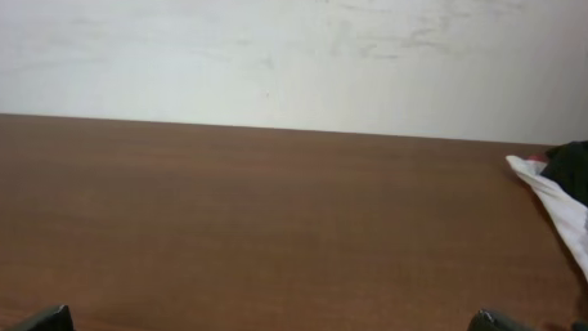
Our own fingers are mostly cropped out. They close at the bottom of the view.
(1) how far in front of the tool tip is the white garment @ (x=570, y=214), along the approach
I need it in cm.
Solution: 29.7cm
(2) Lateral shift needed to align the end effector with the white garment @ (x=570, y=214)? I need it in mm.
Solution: right 304mm
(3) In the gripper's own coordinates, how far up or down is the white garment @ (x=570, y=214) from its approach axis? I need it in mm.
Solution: down 140mm
